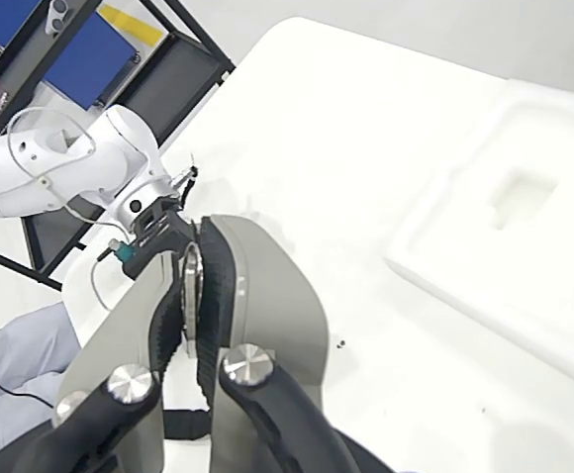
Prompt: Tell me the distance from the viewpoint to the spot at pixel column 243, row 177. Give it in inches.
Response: 26in.

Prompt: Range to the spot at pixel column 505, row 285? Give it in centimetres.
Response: Roughly 40cm.

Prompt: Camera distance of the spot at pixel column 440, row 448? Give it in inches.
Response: Its depth is about 16in.

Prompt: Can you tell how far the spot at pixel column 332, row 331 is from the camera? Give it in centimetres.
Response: About 49cm.

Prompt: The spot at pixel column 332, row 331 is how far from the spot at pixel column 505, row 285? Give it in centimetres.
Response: They're about 17cm apart.

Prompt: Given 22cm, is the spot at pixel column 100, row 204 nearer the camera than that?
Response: no

